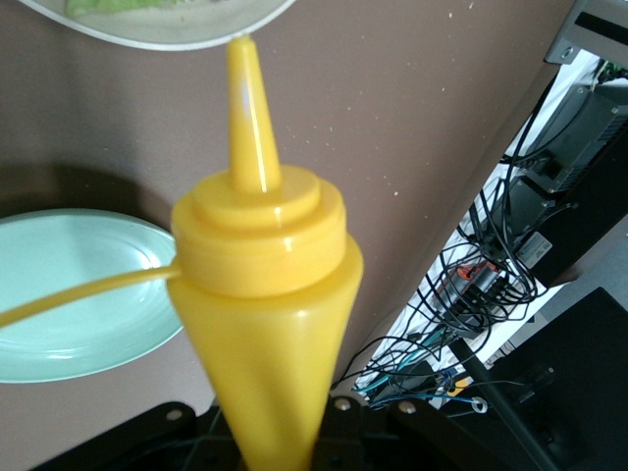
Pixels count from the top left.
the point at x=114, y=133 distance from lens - 24.6 centimeters
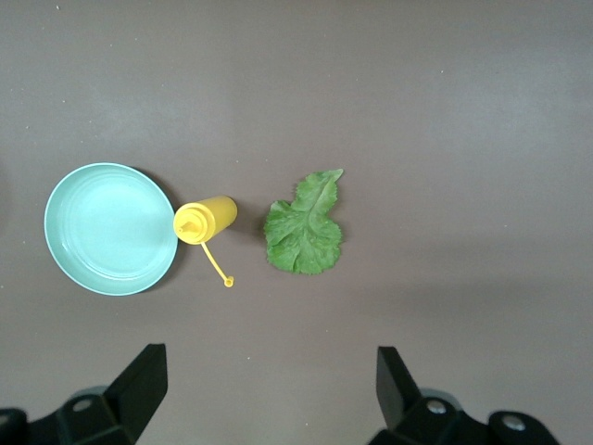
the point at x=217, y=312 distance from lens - 56.8 centimeters
